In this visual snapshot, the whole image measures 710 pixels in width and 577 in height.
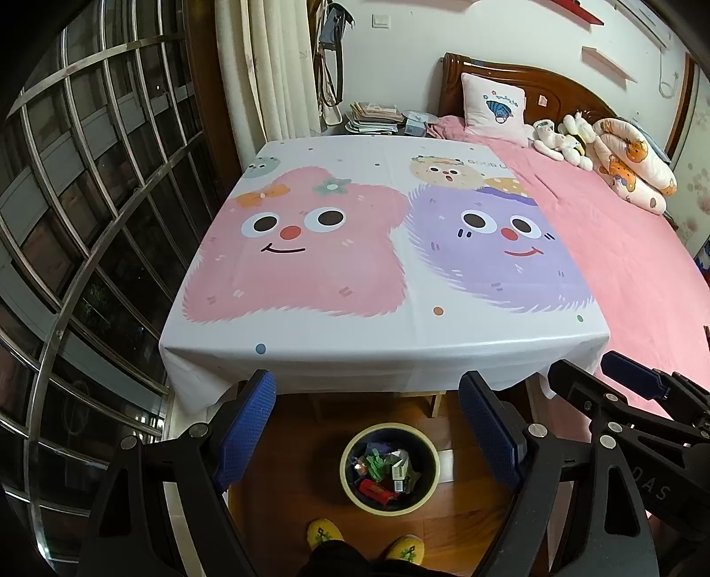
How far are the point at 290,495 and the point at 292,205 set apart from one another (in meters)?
0.885

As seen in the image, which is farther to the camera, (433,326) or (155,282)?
(155,282)

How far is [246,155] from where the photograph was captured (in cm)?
80.0

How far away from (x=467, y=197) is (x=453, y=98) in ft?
4.320

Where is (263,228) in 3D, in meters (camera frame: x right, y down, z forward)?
(-0.186, -0.136, 0.467)

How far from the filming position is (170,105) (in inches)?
20.41

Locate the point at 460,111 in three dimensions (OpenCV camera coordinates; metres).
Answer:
(0.602, -1.198, 1.338)

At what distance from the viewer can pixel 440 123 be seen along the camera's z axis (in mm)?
1284

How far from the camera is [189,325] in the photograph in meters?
0.346

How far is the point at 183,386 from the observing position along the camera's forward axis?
38.4 cm

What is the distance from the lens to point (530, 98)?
1173 mm

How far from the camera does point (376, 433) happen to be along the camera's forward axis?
2.340 ft

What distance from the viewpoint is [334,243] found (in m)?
0.439

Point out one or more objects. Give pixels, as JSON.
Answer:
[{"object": "barred window", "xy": [89, 200]}]

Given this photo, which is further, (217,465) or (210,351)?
(210,351)

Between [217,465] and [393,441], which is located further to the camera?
[393,441]

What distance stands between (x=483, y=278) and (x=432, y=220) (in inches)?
5.98

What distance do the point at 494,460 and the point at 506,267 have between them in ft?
1.302
